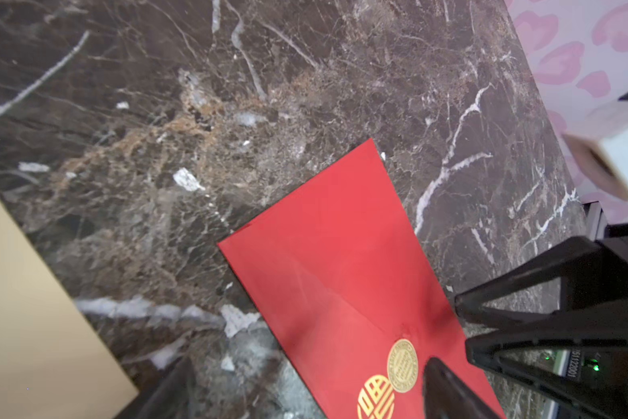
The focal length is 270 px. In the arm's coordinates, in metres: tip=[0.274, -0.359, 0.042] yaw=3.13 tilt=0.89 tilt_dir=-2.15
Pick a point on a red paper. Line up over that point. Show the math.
Red paper: pixel (330, 264)
Where the gripper would land: (274, 358)
Offset right in the image ≈ 0.030 m
Offset up in the image ≈ 0.038 m
Image right, in the arm's axes = (cos(yaw), sin(yaw)) = (cos(3.13), sin(3.13)) = (-1.000, 0.012)
Image up, in the arm's axes = (-sin(yaw), cos(yaw)) = (-0.012, -1.000)
Move = offset right × image right + offset up × image up = 0.030 × (-1.000, 0.012) + 0.038 × (-0.012, -1.000) = (-0.030, -0.038) m
Target = tip + move = (0.274, -0.359) + (-0.030, -0.038) = (0.244, -0.397) m
Distance to move = √((-0.030)² + (-0.038)²) = 0.048 m
Already lined up (within 0.02 m)? 0.048 ≥ 0.02, so no
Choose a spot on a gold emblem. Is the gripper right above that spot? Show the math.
Gold emblem: pixel (375, 396)
Where the gripper would land: (274, 358)
Offset right in the image ≈ 0.059 m
Offset up in the image ≈ -0.024 m
Image right, in the arm's axes = (cos(yaw), sin(yaw)) = (cos(3.13), sin(3.13)) = (-1.000, 0.012)
Image up, in the arm's axes = (-sin(yaw), cos(yaw)) = (-0.012, -1.000)
Move = offset right × image right + offset up × image up = 0.059 × (-1.000, 0.012) + (-0.024) × (-0.012, -1.000) = (-0.059, 0.025) m
Target = tip + move = (0.274, -0.359) + (-0.059, 0.025) = (0.215, -0.334) m
Distance to move = √((-0.059)² + 0.025²) = 0.064 m
Lined up (within 0.02 m)? 0.064 ≥ 0.02, so no
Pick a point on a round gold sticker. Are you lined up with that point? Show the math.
Round gold sticker: pixel (402, 359)
Where the gripper would land: (274, 358)
Offset right in the image ≈ 0.080 m
Offset up in the image ≈ -0.010 m
Image right, in the arm's axes = (cos(yaw), sin(yaw)) = (cos(3.13), sin(3.13)) = (-1.000, 0.012)
Image up, in the arm's axes = (-sin(yaw), cos(yaw)) = (-0.012, -1.000)
Move = offset right × image right + offset up × image up = 0.080 × (-1.000, 0.012) + (-0.010) × (-0.012, -1.000) = (-0.080, 0.011) m
Target = tip + move = (0.274, -0.359) + (-0.080, 0.011) = (0.194, -0.348) m
Distance to move = √((-0.080)² + 0.011²) = 0.081 m
Lined up (within 0.02 m)? 0.081 ≥ 0.02, so no
